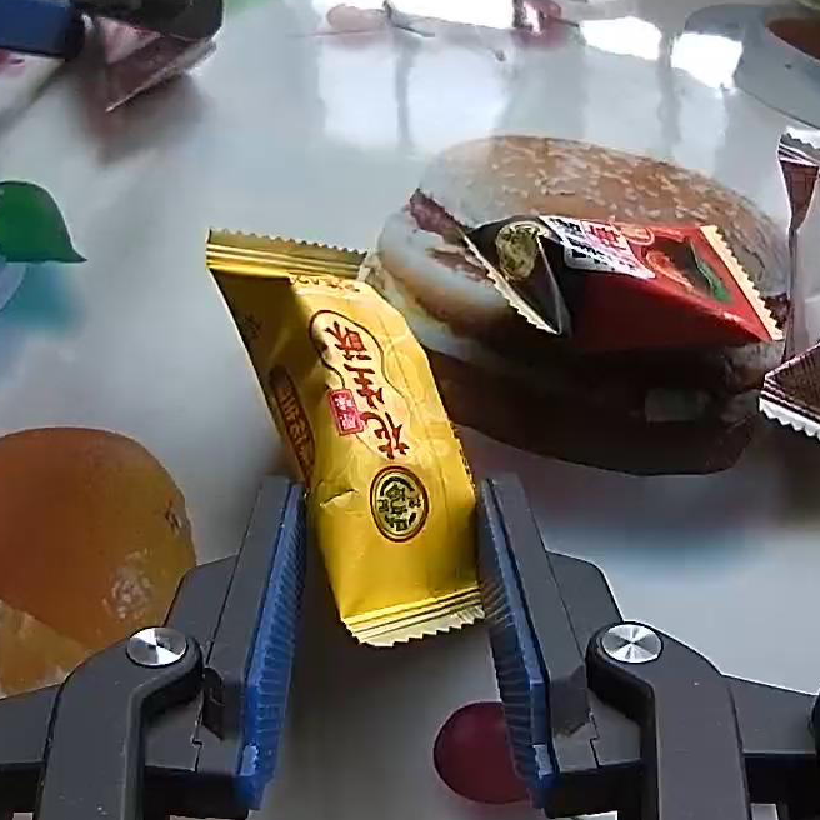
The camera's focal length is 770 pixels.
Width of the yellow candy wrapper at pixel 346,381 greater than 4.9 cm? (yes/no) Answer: no
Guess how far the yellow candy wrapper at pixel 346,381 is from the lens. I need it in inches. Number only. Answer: 4.8
